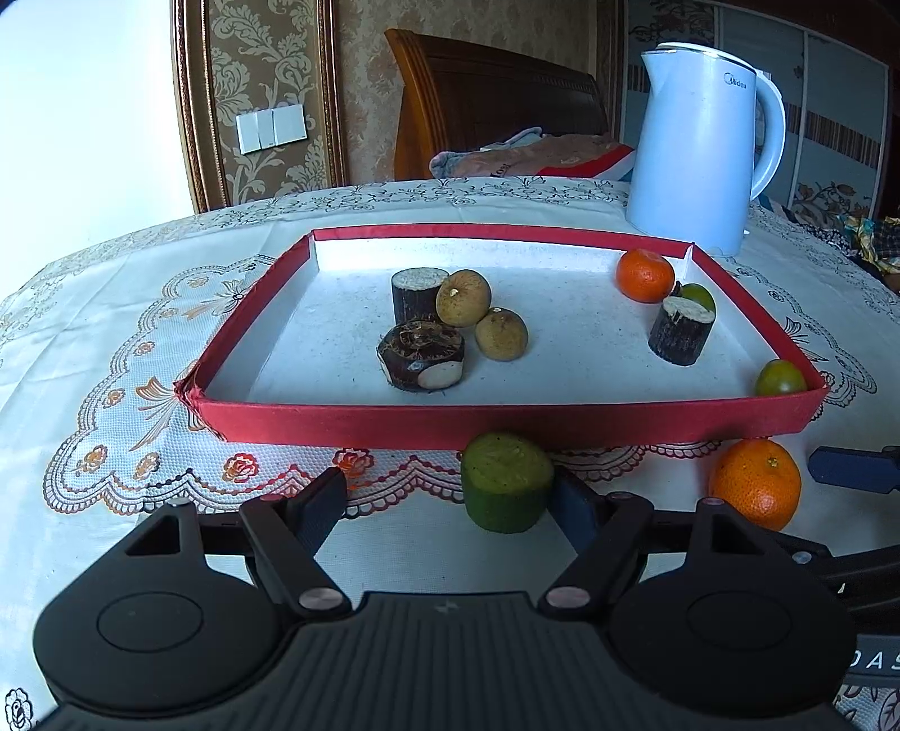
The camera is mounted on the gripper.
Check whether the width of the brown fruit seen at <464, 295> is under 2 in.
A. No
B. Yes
B. Yes
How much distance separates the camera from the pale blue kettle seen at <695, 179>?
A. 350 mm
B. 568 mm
A. 350 mm
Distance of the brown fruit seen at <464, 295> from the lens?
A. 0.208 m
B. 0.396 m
A. 0.208 m
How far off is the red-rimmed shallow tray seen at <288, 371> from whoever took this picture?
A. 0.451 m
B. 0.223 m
B. 0.223 m
